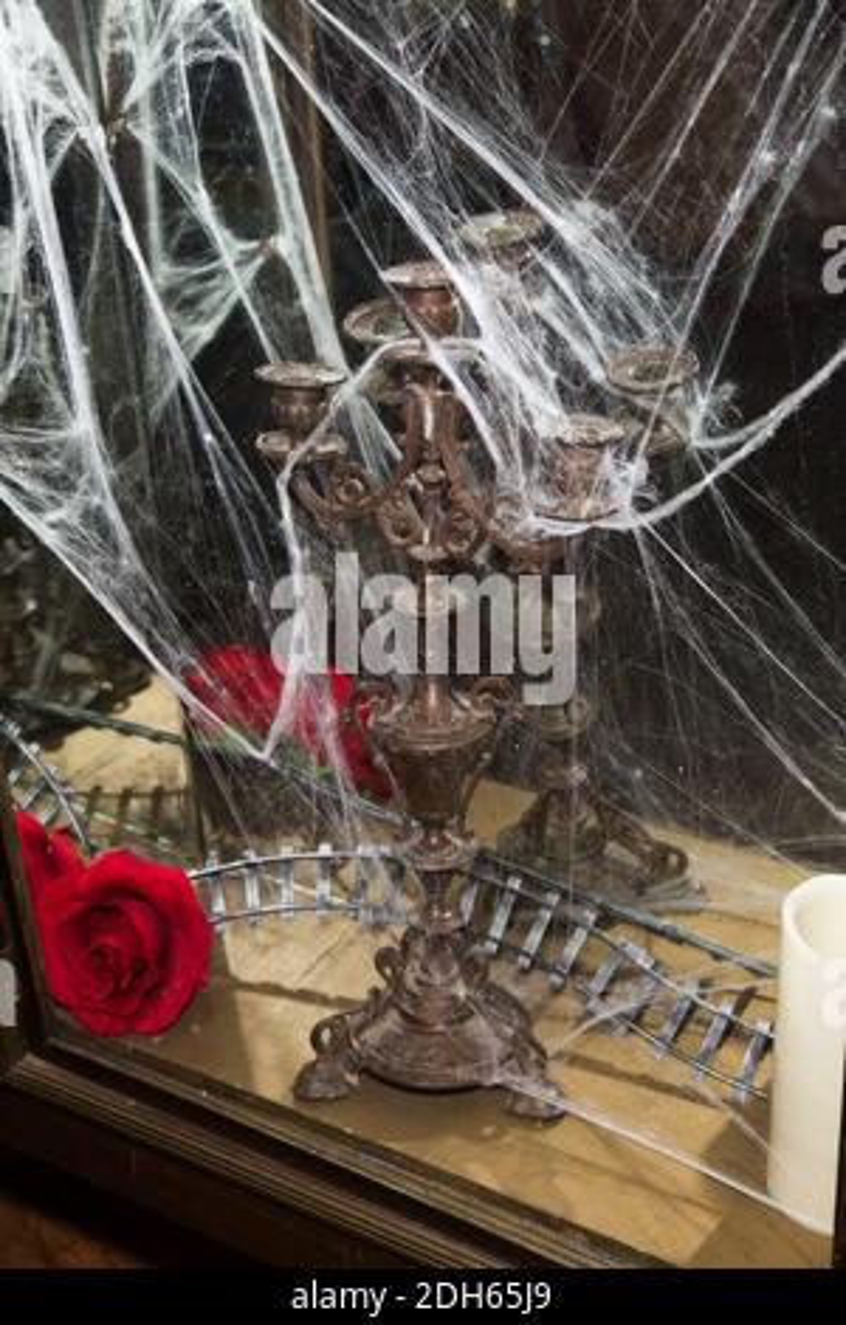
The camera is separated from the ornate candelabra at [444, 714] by 120 centimeters.
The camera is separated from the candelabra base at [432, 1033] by 127 centimeters.
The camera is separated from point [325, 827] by 132 centimeters.
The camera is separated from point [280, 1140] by 124 centimeters.
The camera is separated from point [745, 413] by 111 centimeters.
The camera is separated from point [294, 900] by 133 centimeters.
